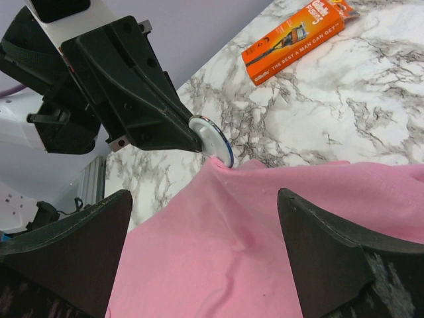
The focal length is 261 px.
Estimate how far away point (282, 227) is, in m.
0.136
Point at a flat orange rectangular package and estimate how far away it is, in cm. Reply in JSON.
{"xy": [298, 28], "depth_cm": 47.5}
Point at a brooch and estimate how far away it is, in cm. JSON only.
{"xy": [211, 141], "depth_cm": 17.0}
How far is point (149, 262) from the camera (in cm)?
43.9
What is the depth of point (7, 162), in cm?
75.5
